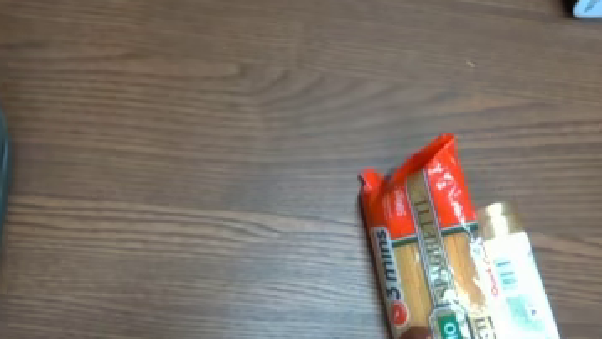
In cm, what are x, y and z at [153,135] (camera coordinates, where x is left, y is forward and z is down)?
(11.2, 42.8, -2.5)

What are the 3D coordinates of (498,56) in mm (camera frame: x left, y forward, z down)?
(-177, 489, -101)

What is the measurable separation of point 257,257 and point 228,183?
0.200ft

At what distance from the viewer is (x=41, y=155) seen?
1.352 ft

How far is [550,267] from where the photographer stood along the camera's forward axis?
43.0cm

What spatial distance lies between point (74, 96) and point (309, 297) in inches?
9.23

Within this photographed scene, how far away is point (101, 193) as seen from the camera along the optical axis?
408 millimetres

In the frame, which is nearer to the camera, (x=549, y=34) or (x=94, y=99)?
(x=94, y=99)

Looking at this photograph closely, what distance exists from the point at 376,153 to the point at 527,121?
0.142m

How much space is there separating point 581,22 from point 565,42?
0.096 feet

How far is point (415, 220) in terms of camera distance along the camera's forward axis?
0.381 m

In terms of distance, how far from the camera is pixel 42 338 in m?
0.371

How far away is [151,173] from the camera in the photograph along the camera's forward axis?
417 millimetres

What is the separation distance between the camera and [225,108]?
1.448 feet

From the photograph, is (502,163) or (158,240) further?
(502,163)

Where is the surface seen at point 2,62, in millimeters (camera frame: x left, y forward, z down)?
(225, 432, -79)

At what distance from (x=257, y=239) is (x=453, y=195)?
0.483 feet

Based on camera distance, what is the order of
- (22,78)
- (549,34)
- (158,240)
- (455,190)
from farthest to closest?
(549,34)
(22,78)
(158,240)
(455,190)

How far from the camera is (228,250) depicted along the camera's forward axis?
0.405m

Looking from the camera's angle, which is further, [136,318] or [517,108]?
[517,108]

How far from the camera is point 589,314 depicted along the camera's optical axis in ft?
1.382

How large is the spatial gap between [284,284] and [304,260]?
0.023 metres

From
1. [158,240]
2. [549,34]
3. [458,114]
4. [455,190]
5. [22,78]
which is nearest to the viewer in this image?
[455,190]
